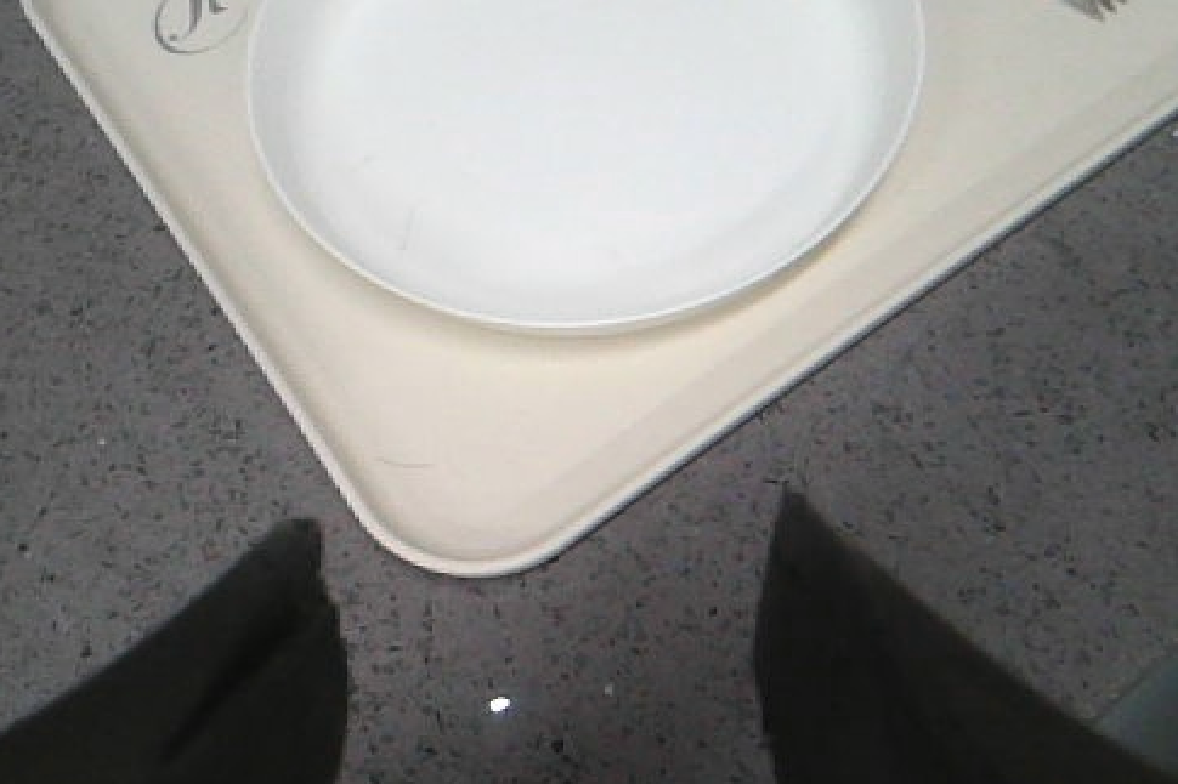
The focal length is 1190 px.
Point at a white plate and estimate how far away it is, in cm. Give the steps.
Location: (589, 64)
Edge pixels: (251, 67), (921, 67)
Size in pixels = 921 - 251 = 670 px
Real size ~ 18.1 cm
Distance = focal length * real size / size in pixels = 1190 * 18.1 / 670 = 32.1 cm
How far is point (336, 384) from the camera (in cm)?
30.0
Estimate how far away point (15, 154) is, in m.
0.351
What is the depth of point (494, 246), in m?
0.314
